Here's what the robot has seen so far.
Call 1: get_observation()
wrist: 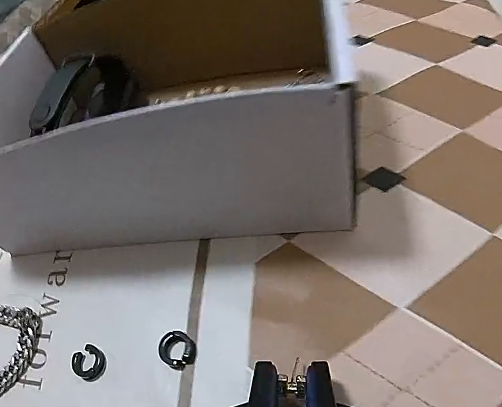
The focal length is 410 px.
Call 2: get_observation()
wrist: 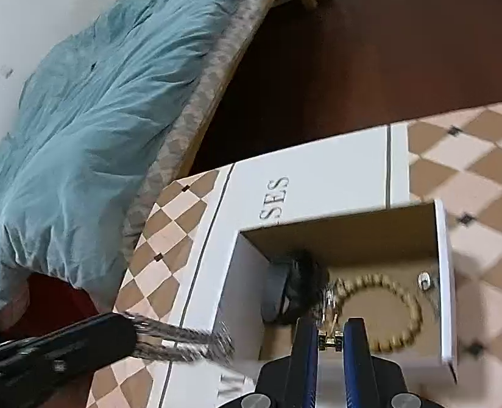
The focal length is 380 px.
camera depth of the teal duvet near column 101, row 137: 23.9 inches.
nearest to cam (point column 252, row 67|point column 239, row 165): Point column 239, row 165.
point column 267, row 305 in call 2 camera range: 11.6 inches.
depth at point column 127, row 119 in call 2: 25.8 inches.
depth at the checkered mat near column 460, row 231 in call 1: 5.8 inches.
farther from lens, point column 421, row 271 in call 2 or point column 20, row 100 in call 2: Point column 20, row 100 in call 2.
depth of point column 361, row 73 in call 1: 8.7 inches.
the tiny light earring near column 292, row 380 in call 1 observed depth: 4.9 inches.
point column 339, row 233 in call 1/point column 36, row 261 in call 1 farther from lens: Point column 36, row 261 in call 1.
